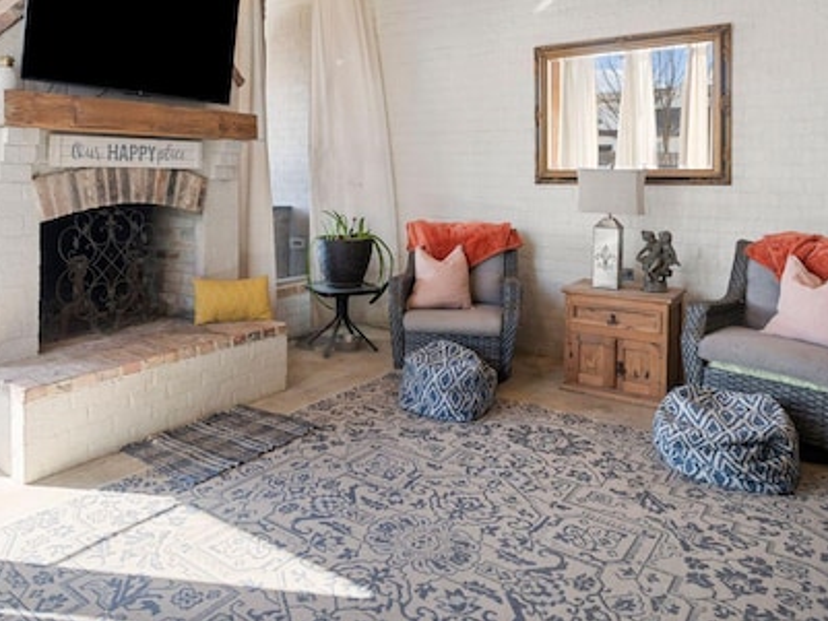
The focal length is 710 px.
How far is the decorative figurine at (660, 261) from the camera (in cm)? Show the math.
Opposite edges: (648, 230), (664, 291)
Physical span ~ 34.9 cm
Span in the image = sqrt((664 - 648)**2 + (291 - 230)**2) = 63 px
Depth = focal length * physical span / span in the image = 710 * 34.9 / 63 = 393.3 cm
